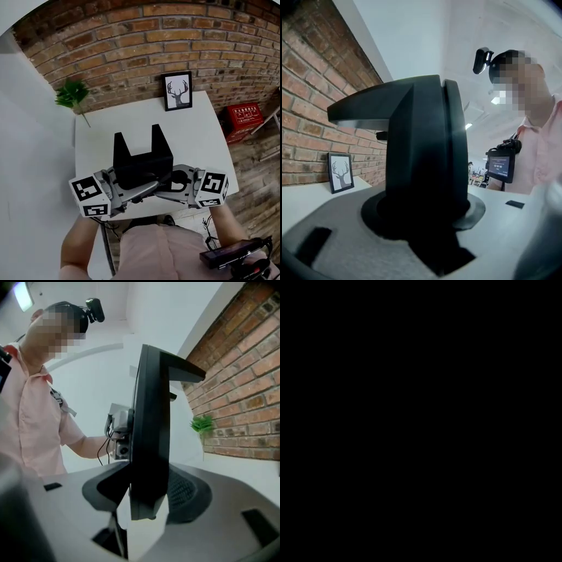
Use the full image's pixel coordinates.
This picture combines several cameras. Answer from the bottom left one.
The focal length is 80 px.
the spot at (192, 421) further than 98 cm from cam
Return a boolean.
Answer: false
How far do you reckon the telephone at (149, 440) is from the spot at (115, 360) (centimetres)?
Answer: ~105.9 cm
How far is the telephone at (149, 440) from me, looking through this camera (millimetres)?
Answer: ~89 mm
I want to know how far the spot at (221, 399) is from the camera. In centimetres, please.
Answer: ~32.0 cm
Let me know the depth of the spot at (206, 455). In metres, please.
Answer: ~0.476 m
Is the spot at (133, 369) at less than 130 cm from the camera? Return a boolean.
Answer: true
